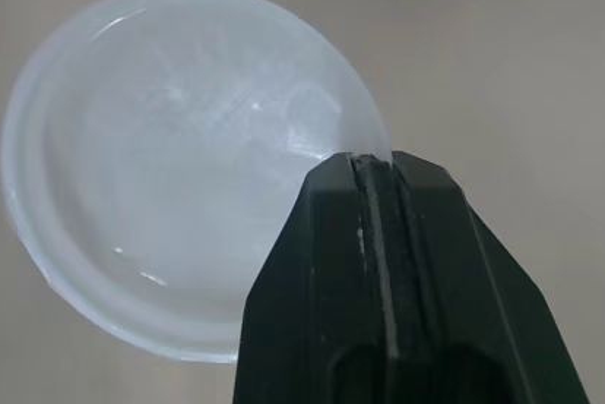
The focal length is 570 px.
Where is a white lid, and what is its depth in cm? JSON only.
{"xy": [173, 113], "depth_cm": 10.9}
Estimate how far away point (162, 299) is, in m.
0.11
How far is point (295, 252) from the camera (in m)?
0.07
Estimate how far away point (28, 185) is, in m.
0.10
